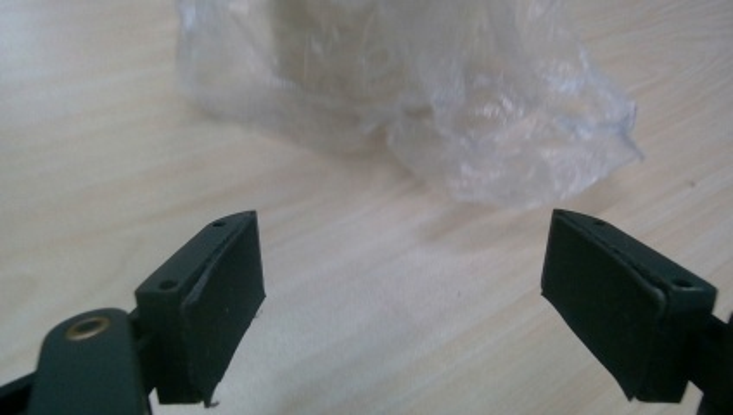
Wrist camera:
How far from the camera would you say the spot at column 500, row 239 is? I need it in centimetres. It's roughly 19.5 cm from the lens.
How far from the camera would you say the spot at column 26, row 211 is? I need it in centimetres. It's roughly 17.7 cm from the lens.
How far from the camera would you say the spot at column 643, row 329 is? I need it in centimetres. It's roughly 6.6 cm from the lens.
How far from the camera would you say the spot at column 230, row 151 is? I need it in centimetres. It's roughly 20.9 cm from the lens.
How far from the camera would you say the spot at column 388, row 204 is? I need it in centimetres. It's roughly 20.0 cm from the lens.
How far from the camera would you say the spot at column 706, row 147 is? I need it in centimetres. It's roughly 25.0 cm from the lens.
